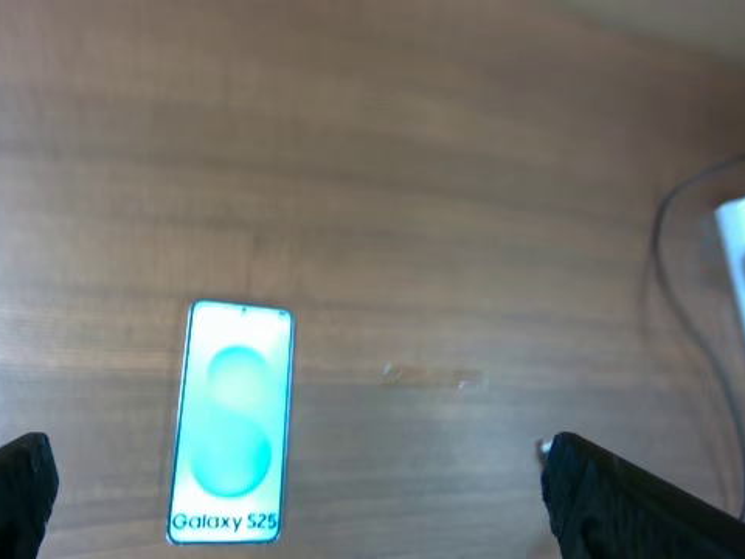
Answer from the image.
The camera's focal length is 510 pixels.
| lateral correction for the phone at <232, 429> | left |
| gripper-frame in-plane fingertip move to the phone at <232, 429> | left 0.046 meters / down 0.155 meters |
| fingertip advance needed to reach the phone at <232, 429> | 0.177 meters |
